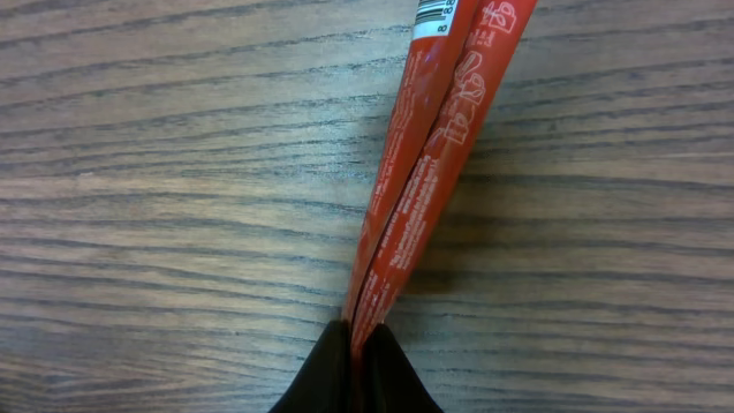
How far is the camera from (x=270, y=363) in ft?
0.404

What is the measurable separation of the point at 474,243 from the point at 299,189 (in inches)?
2.10

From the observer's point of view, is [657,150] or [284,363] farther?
[284,363]

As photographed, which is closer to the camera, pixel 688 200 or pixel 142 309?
pixel 688 200

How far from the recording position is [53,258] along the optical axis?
125 millimetres

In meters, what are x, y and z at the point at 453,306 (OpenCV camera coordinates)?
(0.026, 0.030, 0.112)

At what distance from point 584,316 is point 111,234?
14.9cm

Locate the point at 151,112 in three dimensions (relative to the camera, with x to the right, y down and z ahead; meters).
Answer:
(-0.065, -0.028, 0.111)

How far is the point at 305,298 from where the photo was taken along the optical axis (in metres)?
0.117

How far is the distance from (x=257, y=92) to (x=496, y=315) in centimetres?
9.5

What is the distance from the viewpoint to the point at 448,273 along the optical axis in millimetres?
111

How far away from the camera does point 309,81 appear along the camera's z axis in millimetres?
104

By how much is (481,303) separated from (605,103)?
0.064 m

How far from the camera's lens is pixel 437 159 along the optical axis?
7.6 centimetres

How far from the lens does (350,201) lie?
10.9 cm

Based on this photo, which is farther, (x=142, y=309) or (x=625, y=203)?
(x=142, y=309)

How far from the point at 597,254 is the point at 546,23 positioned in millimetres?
64

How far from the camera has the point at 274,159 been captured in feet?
0.359

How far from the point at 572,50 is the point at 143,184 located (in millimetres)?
129

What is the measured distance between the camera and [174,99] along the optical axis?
0.109 m

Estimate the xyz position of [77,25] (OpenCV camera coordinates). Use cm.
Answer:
(-8.5, -5.3, 10.8)
